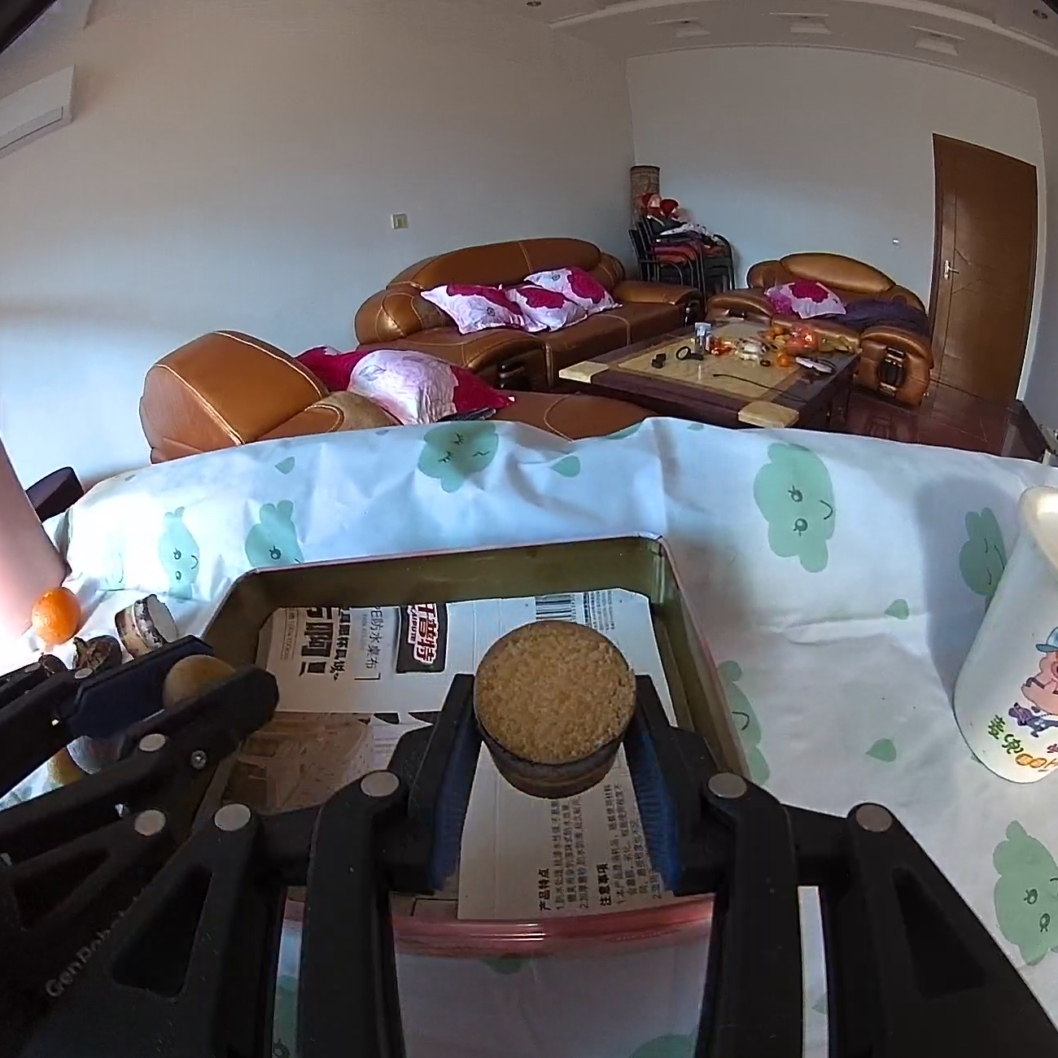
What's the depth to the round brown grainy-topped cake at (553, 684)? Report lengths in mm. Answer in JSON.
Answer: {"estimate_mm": 101}
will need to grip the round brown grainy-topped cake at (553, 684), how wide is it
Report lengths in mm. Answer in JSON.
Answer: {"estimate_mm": 33}
